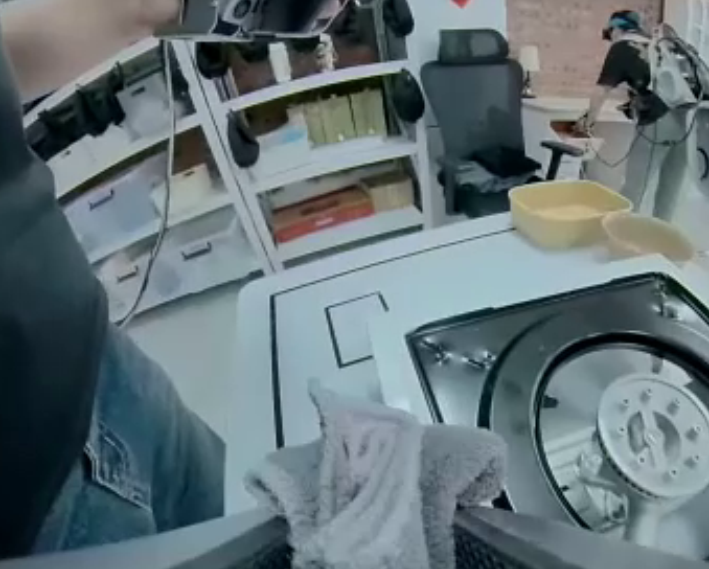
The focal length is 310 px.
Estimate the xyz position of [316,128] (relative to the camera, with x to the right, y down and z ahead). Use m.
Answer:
(-0.231, -0.948, 1.891)

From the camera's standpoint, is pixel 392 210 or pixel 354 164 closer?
pixel 354 164

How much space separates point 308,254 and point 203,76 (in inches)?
47.11

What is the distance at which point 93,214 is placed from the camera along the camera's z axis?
160.0 centimetres

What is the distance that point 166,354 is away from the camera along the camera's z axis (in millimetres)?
1691

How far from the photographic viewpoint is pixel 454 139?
1.53 meters

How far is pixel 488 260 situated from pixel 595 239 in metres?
0.16

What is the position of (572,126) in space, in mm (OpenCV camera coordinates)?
(1520, -1207, 1953)

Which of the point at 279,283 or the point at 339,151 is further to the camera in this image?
the point at 339,151

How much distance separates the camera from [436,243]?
44.4cm

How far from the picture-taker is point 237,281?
2.11 m

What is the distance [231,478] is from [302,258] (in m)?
1.98

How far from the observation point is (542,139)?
6.487 feet

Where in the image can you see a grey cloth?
[381,530]

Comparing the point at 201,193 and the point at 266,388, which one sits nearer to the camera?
the point at 266,388

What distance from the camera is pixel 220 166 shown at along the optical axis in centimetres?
162.8

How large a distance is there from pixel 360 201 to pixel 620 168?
218.8 cm

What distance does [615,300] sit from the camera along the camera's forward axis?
0.605 feet
